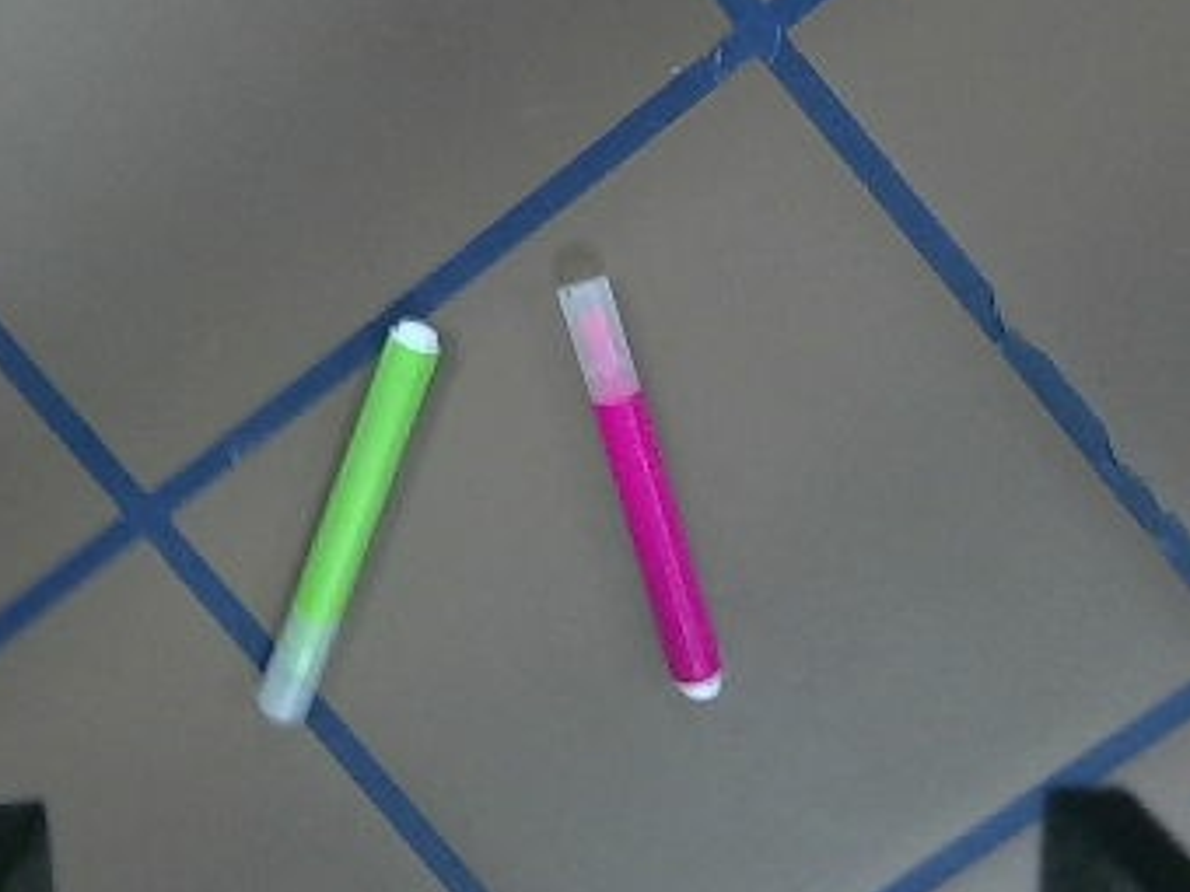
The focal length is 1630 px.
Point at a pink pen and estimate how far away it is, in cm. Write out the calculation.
Location: (593, 316)
Opposite edges: (582, 280), (706, 696)
Apparent size = sqrt((706 - 582)^2 + (696 - 280)^2) = 434 px
Actual size: about 13.4 cm
Distance from the camera = focal length * actual size / apparent size = 1630 * 13.4 / 434 = 50.3 cm
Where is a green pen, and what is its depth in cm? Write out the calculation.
Location: (414, 351)
Opposite edges: (276, 721), (421, 324)
Apparent size = sqrt((421 - 276)^2 + (721 - 324)^2) = 423 px
Actual size: about 13.4 cm
Distance from the camera = focal length * actual size / apparent size = 1630 * 13.4 / 423 = 51.6 cm
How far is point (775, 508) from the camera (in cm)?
49.1
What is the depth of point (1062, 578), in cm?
48.5
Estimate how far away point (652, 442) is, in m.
0.485
